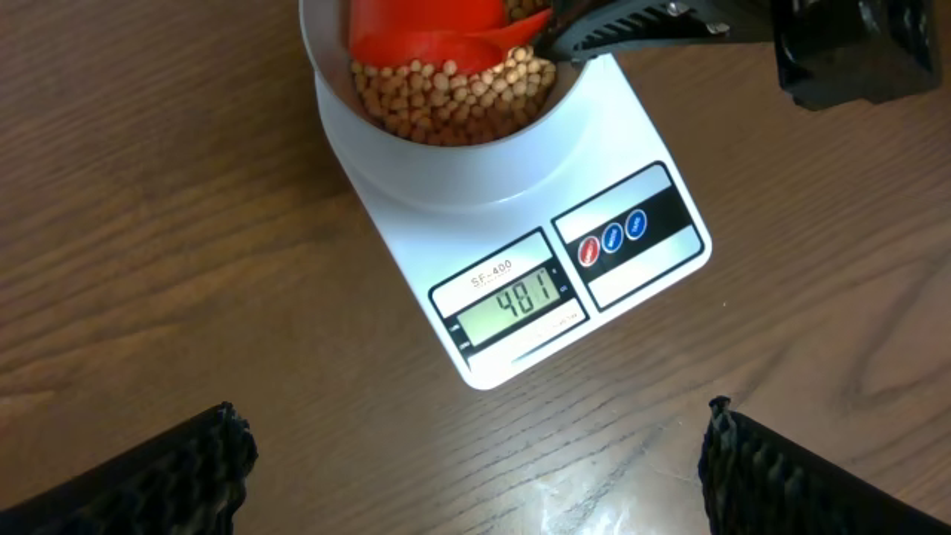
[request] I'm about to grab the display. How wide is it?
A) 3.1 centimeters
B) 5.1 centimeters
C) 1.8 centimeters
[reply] C
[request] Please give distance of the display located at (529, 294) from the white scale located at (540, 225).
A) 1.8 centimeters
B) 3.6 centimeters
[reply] B
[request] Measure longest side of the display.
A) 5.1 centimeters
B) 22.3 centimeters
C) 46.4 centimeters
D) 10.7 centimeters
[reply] A
